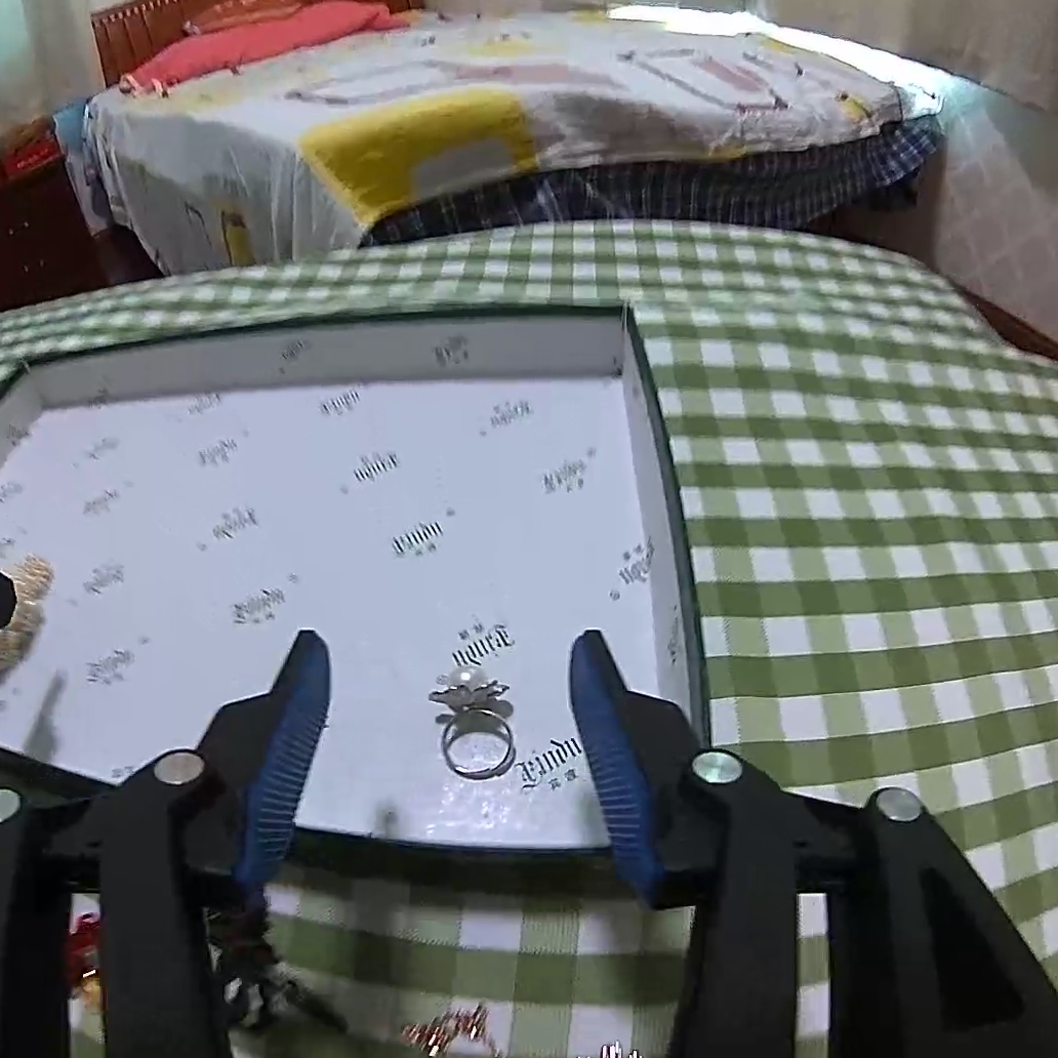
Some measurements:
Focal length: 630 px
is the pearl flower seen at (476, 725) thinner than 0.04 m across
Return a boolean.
true
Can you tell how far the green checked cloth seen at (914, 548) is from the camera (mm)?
187
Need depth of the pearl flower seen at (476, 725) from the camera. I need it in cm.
16.7
